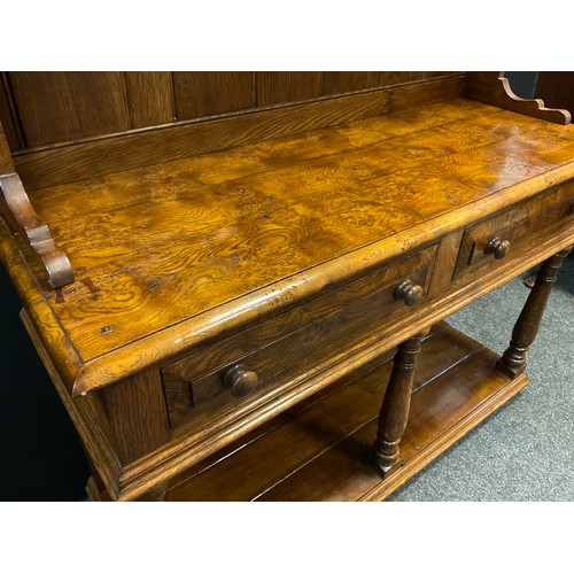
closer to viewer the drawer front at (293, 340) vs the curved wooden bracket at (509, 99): drawer front
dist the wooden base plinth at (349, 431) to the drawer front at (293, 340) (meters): 0.68
